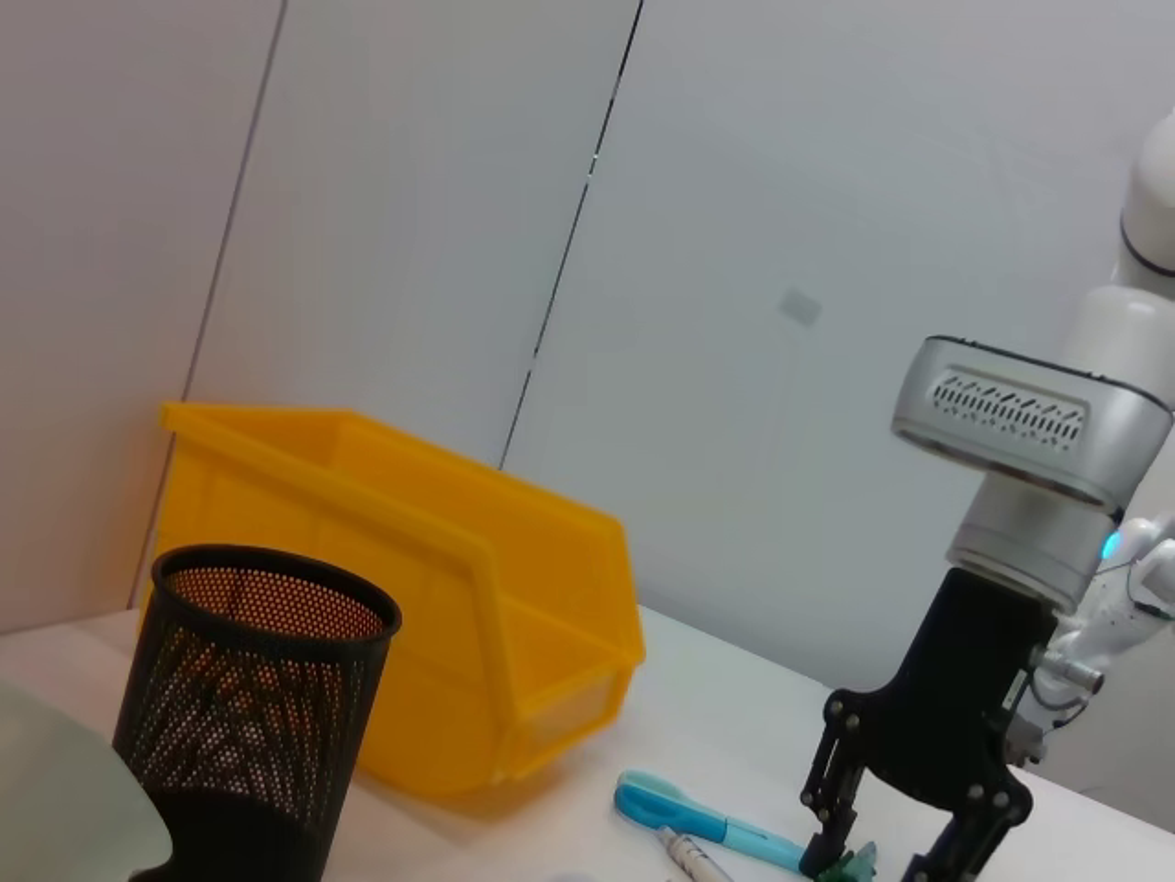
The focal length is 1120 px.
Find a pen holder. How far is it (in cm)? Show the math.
Location: (263, 644)
Endpoints: (125, 697), (356, 751)
Size in the image = √((356 − 125)² + (751 − 697)²) = 237 px
Physical size ≈ 7.5 cm
Depth = focal length × physical size ÷ size in the image = 1120 × 7.5 ÷ 237 = 35.4 cm
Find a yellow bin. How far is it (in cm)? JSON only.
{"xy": [447, 542], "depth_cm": 45.4}
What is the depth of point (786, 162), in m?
0.872
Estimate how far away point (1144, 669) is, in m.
2.238
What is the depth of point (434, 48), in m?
0.664
